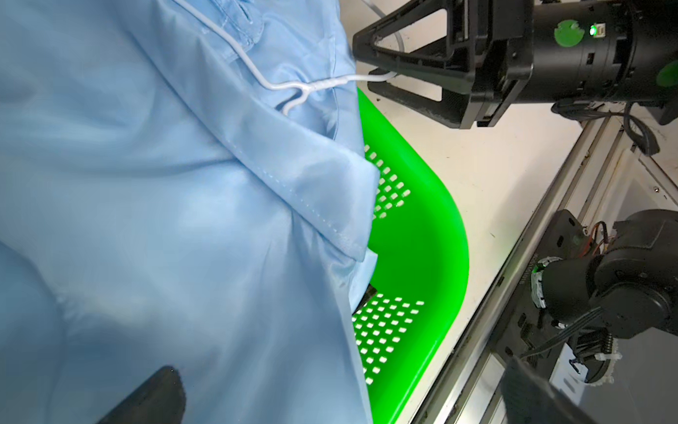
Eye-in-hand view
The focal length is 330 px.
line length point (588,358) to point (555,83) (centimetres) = 30.5
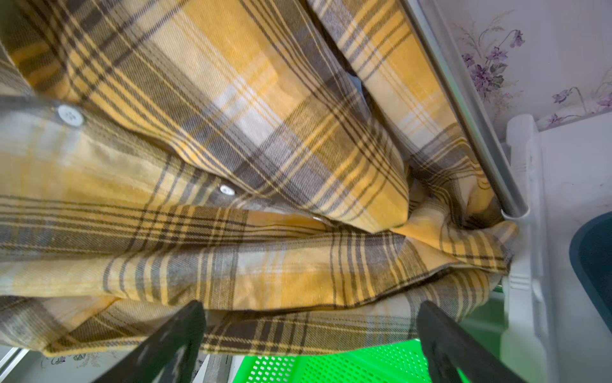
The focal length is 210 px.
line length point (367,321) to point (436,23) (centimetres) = 22.8
